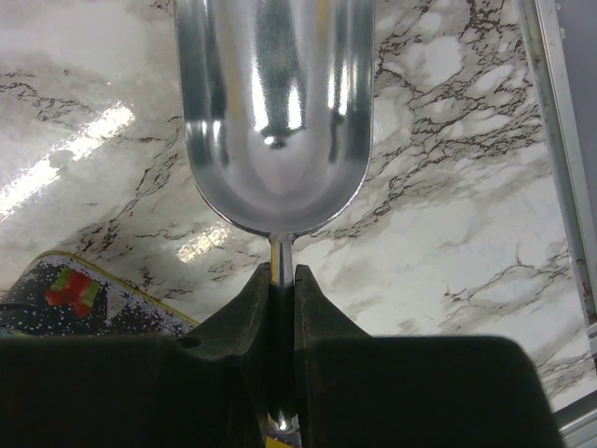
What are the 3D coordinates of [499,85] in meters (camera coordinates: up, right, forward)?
(0.073, 0.103, 0.189)

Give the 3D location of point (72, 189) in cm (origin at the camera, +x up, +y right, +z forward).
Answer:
(1.7, -10.7, 17.0)

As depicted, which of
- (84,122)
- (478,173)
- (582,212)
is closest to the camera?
(84,122)

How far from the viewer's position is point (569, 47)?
0.626 feet

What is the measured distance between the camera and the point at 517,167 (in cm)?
21.2

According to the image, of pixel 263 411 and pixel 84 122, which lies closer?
pixel 263 411

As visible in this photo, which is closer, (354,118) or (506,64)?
(354,118)

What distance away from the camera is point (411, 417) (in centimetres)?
2.9

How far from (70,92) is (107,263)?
0.084 meters

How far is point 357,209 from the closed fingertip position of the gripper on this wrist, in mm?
72

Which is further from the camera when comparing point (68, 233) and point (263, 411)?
point (68, 233)

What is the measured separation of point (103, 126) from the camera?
16.2 centimetres

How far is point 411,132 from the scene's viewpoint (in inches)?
7.50

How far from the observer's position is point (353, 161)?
11.7cm

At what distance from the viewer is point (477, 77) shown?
0.605ft

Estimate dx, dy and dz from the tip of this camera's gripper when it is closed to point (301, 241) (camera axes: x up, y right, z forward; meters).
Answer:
(0.011, 0.006, 0.056)

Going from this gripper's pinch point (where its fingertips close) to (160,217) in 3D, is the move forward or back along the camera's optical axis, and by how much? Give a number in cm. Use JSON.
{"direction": "forward", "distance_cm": 3.5}

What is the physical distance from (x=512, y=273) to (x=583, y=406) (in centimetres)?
20.7

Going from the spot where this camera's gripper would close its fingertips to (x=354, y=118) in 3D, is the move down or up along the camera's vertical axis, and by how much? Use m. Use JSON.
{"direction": "up", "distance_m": 0.054}

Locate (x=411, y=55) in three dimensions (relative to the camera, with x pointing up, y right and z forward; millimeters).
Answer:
(81, 53, 174)

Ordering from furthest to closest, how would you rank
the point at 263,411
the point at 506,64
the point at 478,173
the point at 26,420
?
the point at 478,173, the point at 506,64, the point at 263,411, the point at 26,420

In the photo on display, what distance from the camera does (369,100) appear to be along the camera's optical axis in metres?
0.116

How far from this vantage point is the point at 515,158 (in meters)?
0.209

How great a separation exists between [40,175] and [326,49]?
14.0cm

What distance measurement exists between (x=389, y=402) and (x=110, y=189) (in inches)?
6.95

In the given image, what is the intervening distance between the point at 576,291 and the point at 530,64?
178 millimetres

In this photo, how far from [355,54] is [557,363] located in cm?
32.0
